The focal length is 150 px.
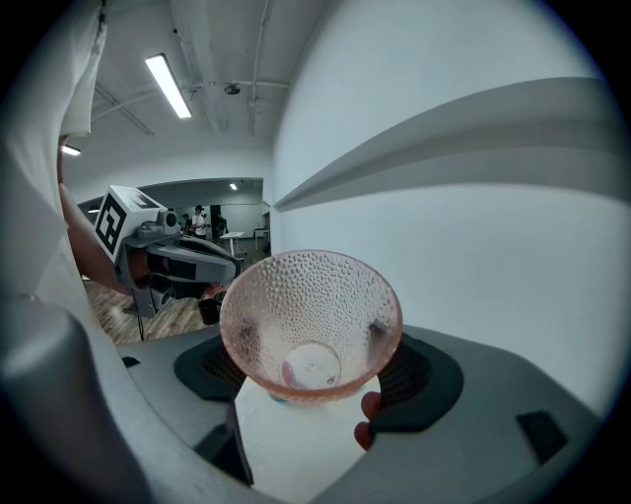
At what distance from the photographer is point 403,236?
51.5 centimetres

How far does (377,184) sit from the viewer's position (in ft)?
2.021

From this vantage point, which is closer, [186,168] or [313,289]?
[313,289]

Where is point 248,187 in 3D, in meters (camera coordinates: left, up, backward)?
(2.565, 2.553, -5.585)

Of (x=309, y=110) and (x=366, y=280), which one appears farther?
(x=309, y=110)

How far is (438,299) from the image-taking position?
38.9 centimetres

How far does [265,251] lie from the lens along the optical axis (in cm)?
551.1

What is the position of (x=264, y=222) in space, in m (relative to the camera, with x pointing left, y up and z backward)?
(1.988, 1.140, -6.099)

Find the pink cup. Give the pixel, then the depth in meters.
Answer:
(311,300), 0.088 meters

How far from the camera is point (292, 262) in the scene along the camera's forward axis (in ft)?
0.294

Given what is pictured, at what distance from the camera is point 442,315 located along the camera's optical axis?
0.371 metres

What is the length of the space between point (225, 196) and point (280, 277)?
6.586 metres

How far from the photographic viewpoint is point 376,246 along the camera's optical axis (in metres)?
0.663

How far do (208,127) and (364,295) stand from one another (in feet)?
14.034

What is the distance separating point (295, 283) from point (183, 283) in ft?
0.588

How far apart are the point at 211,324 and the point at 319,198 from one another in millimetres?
1971

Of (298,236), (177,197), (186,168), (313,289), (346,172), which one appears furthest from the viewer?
(177,197)

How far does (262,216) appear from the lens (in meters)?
6.014
